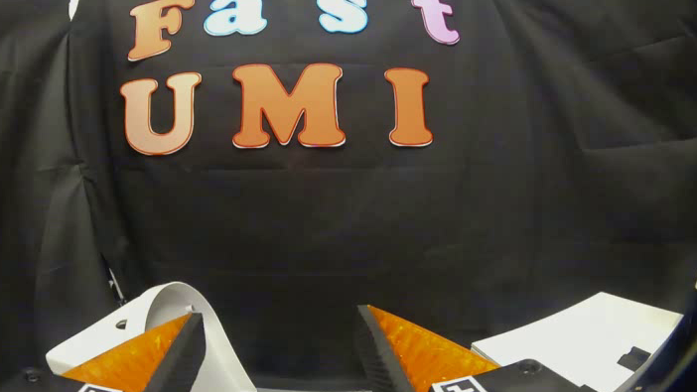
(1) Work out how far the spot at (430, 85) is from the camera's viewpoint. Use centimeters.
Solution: ~120.5 centimeters
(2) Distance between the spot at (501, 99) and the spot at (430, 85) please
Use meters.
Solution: ~0.359 meters
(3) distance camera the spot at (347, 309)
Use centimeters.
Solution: ~120.6 centimeters
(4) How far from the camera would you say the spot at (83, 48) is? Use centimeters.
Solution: ~89.0 centimeters
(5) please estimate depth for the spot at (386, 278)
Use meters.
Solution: ~1.214 meters
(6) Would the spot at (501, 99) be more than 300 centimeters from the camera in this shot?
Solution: no
